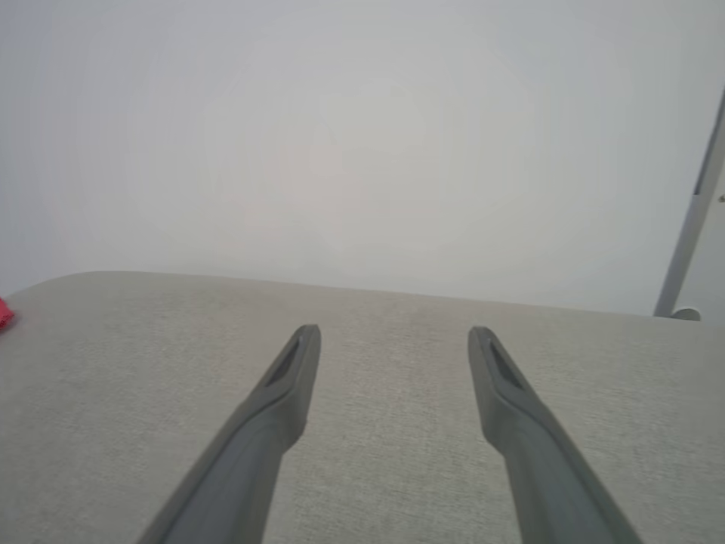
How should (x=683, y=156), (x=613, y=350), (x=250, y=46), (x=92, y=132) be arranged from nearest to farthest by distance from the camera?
(x=613, y=350)
(x=683, y=156)
(x=250, y=46)
(x=92, y=132)

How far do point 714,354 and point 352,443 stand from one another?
34.0 centimetres

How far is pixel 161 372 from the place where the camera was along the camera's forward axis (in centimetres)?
33.8

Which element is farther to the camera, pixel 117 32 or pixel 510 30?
pixel 117 32

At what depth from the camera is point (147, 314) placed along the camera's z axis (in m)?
0.445

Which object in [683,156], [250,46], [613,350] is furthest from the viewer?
[250,46]

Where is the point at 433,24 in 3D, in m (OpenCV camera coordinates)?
(0.093, -0.323, 0.474)

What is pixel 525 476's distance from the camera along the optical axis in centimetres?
6.9

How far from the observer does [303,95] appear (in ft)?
1.814

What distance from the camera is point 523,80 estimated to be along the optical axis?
1.546ft

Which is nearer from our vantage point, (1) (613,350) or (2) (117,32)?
(1) (613,350)

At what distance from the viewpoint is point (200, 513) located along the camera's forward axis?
5.9 centimetres

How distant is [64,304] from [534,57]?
2.281ft

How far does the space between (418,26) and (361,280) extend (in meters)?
0.391

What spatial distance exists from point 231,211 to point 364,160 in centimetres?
25.9

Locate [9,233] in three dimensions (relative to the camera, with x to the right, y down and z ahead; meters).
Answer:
(-0.752, -0.083, 0.815)

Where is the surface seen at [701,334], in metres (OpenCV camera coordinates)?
(0.342, 0.063, 0.345)

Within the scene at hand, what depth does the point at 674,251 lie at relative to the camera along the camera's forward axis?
505 millimetres

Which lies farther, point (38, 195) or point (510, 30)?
point (38, 195)

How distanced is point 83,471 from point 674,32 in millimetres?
719

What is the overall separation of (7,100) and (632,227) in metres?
1.079

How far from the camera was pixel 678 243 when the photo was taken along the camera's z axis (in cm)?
51.1

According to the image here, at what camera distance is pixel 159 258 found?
75.1 centimetres
